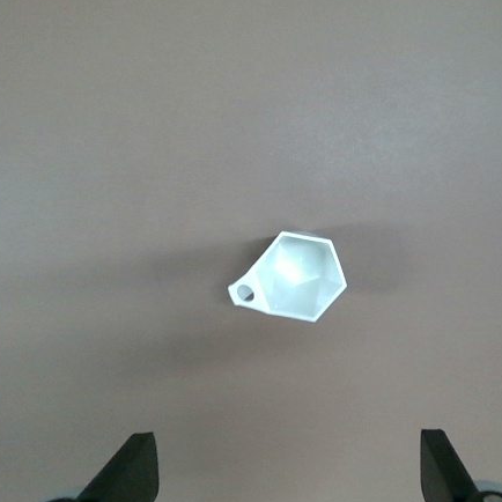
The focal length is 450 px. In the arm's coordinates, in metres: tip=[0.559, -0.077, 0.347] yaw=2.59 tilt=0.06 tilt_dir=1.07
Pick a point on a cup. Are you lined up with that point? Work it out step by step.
Cup: pixel (302, 278)
Spot straight below the gripper: (304, 280)
Offset right in the picture ≈ -0.003 m
Offset up in the picture ≈ 0.003 m
Picture right, in the arm's axes = (cos(yaw), sin(yaw)) = (cos(2.59), sin(2.59)) = (-0.852, 0.524)
Picture up, in the arm's axes = (-sin(yaw), cos(yaw)) = (-0.524, -0.852)
Move = offset right × picture right + offset up × picture up = -0.003 × (-0.852, 0.524) + 0.003 × (-0.524, -0.852) = (0.001, -0.004) m
New position = tip + move = (0.559, -0.077) + (0.001, -0.004) = (0.560, -0.081) m
Length of the move = √(0.001² + (-0.004)²) = 0.004 m
Lined up (within 0.02 m)? 0.004 < 0.02, so yes
